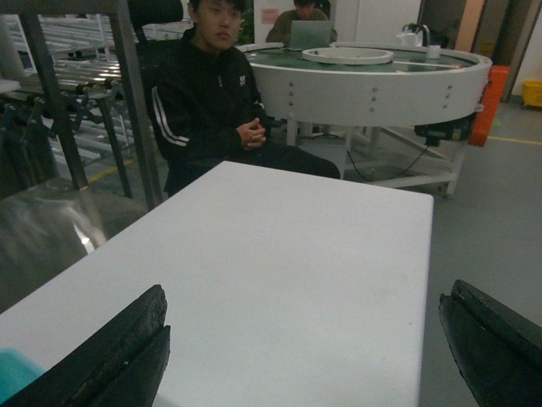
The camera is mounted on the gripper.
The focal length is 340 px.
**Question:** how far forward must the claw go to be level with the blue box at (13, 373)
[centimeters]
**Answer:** That'd be 9.3 cm.

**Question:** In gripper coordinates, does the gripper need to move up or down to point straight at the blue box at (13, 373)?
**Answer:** You'd move down.

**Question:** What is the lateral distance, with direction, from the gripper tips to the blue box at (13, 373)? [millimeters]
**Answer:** It comes to 214 mm left.

